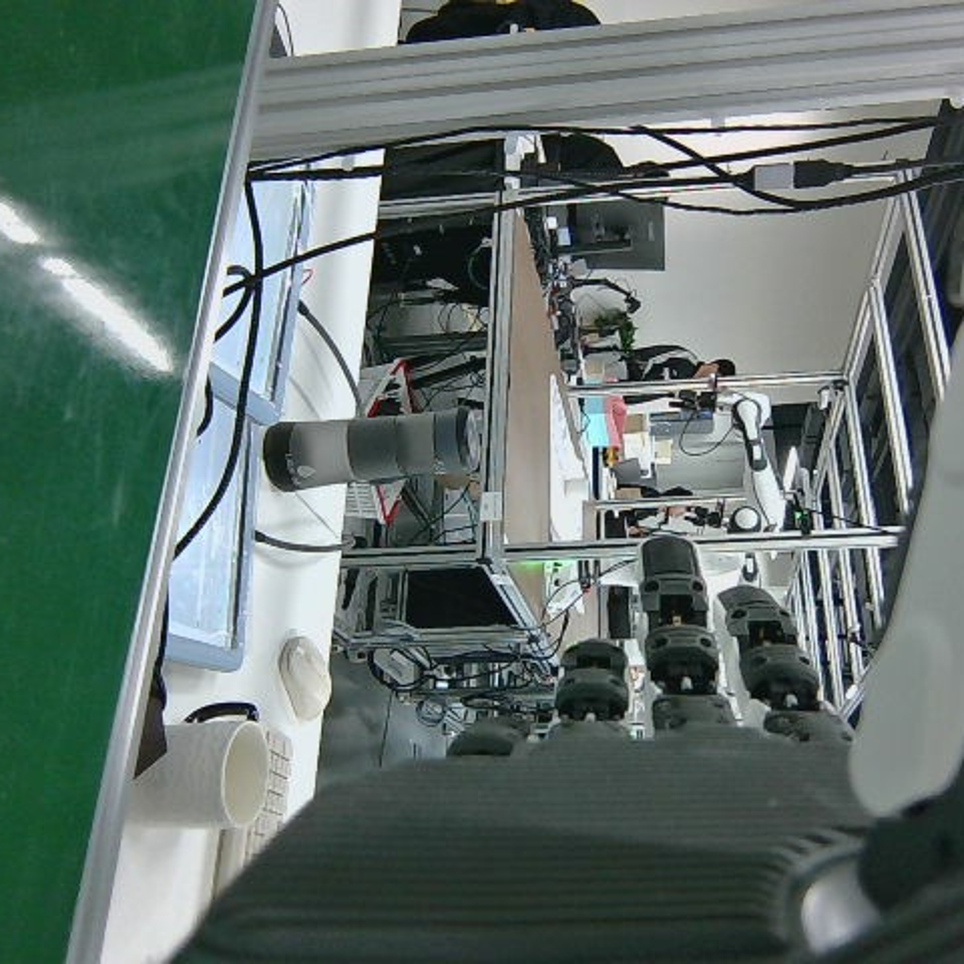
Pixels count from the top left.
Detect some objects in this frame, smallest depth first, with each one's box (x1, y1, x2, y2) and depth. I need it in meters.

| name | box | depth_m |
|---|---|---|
| white cup | [133, 719, 269, 829] | 0.728 |
| white keyboard | [215, 729, 291, 894] | 0.870 |
| gray cylinder | [263, 408, 482, 492] | 1.033 |
| white computer mouse | [279, 635, 331, 721] | 1.053 |

